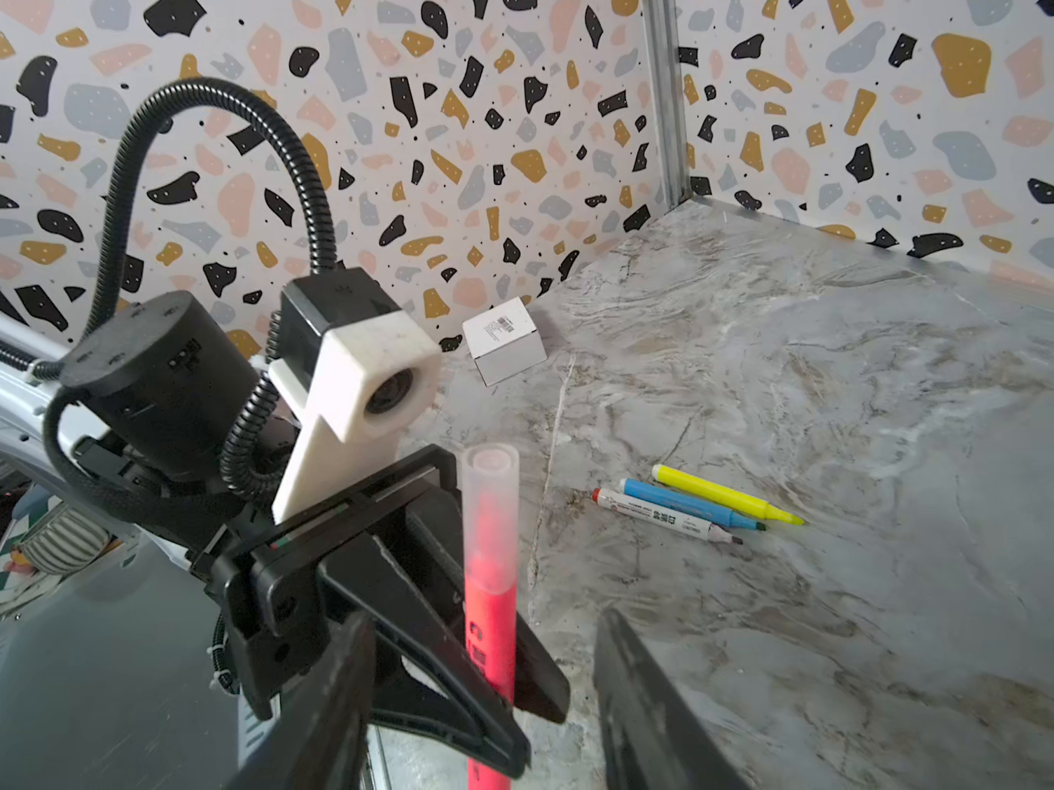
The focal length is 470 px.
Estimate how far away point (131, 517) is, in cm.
23.8
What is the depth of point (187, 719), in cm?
45.6
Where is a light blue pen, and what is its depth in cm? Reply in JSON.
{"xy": [641, 490], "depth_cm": 44.3}
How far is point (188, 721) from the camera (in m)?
0.454
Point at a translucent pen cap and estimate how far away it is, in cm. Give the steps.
Position in the image: (487, 461)
Edge pixels: (490, 443), (490, 592)
Apparent span = 592 - 443 = 149 px
Actual span ~ 3.8 cm
Depth = focal length * actual span / apparent span = 470 * 3.8 / 149 = 12.0 cm
